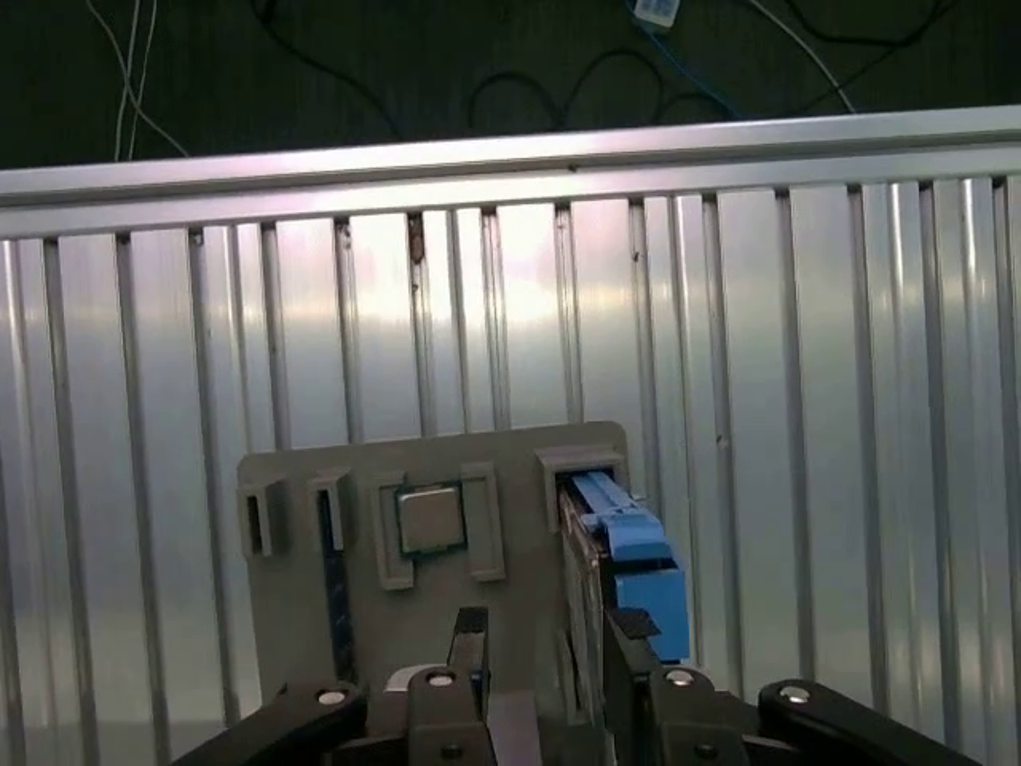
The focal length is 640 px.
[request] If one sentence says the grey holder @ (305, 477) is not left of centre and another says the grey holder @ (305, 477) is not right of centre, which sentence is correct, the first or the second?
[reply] The second
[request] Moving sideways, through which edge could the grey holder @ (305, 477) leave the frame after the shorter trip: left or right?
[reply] Left
